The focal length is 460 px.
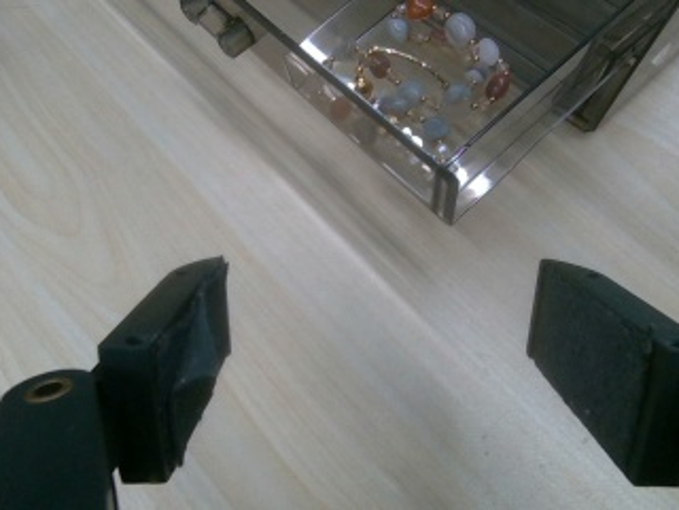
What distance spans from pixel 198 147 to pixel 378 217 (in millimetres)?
84

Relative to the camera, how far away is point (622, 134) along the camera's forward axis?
19.1cm

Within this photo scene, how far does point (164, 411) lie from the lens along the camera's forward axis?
6.9 cm

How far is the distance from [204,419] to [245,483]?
0.078 ft

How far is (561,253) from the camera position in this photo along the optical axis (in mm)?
170

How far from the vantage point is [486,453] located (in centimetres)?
14.3

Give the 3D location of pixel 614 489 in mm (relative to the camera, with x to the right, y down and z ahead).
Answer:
(82, 70, 137)

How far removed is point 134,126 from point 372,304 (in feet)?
0.437

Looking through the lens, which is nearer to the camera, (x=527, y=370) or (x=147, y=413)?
(x=147, y=413)

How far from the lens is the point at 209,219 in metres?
0.181

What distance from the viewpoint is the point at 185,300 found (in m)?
0.079

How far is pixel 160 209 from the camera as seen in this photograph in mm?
185

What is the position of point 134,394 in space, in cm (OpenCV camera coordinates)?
(-3.0, 2.0, 6.6)

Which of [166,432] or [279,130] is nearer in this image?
[166,432]

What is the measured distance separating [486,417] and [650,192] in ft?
0.364

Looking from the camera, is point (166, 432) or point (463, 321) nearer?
point (166, 432)

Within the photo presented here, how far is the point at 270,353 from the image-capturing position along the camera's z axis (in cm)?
15.8

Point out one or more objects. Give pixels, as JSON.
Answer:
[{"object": "beaded bracelet", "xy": [425, 69]}]
